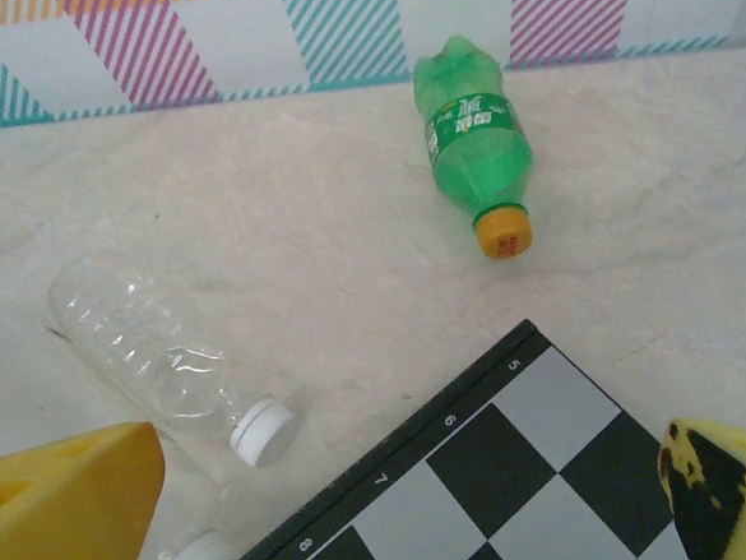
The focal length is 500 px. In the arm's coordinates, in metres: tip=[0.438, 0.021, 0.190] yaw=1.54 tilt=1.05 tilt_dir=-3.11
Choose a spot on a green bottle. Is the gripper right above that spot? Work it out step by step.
Green bottle: pixel (480, 153)
Spot straight below the gripper: (447, 526)
Error right in the image ≈ 0.029 m
Error up in the image ≈ 0.187 m
Image right, in the arm's axes = (cos(yaw), sin(yaw)) = (cos(1.54), sin(1.54)) = (0.031, 1.000)
Image up, in the arm's axes = (-sin(yaw), cos(yaw)) = (-1.000, 0.031)
Move = error right × image right + error up × image up = 0.029 × (0.031, 1.000) + 0.187 × (-1.000, 0.031) = (-0.186, 0.035) m
New position = tip + move = (0.438, 0.021) + (-0.186, 0.035) = (0.252, 0.056) m
Length of the move = √((-0.186)² + 0.035²) = 0.189 m
Lined up (within 0.02 m)? 0.189 ≥ 0.02, so no
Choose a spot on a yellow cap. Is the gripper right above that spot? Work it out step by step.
Yellow cap: pixel (503, 230)
Spot straight below the gripper: (447, 526)
Error right in the image ≈ 0.038 m
Error up in the image ≈ 0.141 m
Image right, in the arm's axes = (cos(yaw), sin(yaw)) = (cos(1.54), sin(1.54)) = (0.031, 1.000)
Image up, in the arm's axes = (-sin(yaw), cos(yaw)) = (-1.000, 0.031)
Move = error right × image right + error up × image up = 0.038 × (0.031, 1.000) + 0.141 × (-1.000, 0.031) = (-0.140, 0.042) m
New position = tip + move = (0.438, 0.021) + (-0.140, 0.042) = (0.298, 0.063) m
Length of the move = √((-0.140)² + 0.042²) = 0.146 m
Lined up (within 0.02 m)? 0.146 ≥ 0.02, so no
